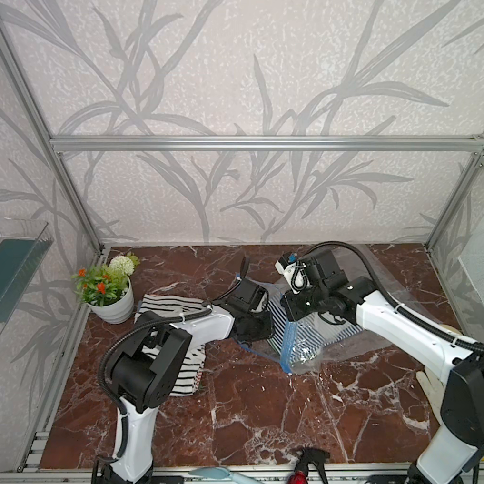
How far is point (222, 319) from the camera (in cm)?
69.1
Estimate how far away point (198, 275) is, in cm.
115.5
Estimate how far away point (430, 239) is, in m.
1.24
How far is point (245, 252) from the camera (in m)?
1.22
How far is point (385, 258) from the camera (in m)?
1.20
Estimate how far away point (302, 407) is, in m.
0.88
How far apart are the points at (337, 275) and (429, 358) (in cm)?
22.8
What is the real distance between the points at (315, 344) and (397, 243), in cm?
55.1
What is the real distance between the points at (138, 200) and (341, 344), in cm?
76.7
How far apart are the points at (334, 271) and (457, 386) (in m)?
0.29
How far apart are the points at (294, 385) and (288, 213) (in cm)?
56.6
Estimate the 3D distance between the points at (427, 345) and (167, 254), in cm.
90.8
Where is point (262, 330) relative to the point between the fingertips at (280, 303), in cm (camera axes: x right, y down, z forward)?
-4.2, 7.1, 1.6
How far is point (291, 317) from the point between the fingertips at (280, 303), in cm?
11.1
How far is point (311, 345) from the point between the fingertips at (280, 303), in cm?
17.9
